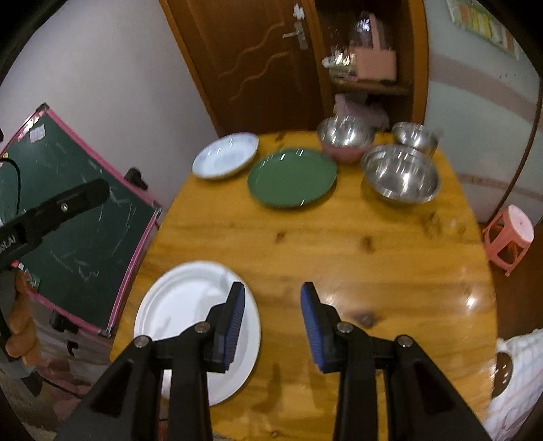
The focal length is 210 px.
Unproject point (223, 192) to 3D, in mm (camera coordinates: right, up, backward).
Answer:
(-108, 90, -442)

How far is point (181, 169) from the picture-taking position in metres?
1.202

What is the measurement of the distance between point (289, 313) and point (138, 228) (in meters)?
0.616

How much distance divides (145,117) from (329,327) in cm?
124.2

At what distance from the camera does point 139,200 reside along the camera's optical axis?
0.629 m

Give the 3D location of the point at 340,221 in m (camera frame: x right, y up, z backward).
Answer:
(0.112, 0.019, -0.326)

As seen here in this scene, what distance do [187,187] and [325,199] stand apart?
0.344 m

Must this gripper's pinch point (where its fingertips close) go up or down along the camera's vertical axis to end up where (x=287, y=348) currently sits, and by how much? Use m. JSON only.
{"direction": "down", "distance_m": 0.110}

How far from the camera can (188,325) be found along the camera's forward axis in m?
0.278

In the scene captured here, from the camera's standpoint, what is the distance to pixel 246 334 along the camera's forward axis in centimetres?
24.2

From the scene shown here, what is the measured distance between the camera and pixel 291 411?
0.184m

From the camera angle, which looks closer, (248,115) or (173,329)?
(173,329)

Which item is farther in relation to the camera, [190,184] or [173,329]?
[190,184]

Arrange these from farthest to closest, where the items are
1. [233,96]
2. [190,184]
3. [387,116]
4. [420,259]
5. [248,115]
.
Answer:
[248,115]
[233,96]
[387,116]
[190,184]
[420,259]

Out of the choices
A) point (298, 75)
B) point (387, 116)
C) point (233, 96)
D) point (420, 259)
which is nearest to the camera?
point (420, 259)

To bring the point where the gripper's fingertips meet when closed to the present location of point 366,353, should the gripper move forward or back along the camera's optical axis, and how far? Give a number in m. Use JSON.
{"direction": "back", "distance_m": 0.068}

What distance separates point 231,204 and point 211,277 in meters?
0.167

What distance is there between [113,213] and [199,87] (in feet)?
3.929

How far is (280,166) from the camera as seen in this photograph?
0.429 m

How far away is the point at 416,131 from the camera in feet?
1.147

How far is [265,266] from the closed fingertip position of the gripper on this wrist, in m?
0.185

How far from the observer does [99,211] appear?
19.60 inches

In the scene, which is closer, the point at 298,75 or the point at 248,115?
the point at 298,75

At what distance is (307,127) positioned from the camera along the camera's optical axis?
137.8 centimetres

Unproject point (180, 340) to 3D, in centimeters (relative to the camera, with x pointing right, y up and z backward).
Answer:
(-3.6, -4.2, -6.8)

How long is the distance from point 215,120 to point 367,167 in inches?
58.74

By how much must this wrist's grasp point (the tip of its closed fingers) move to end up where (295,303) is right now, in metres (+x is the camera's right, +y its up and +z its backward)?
(0.031, -0.059, -0.140)
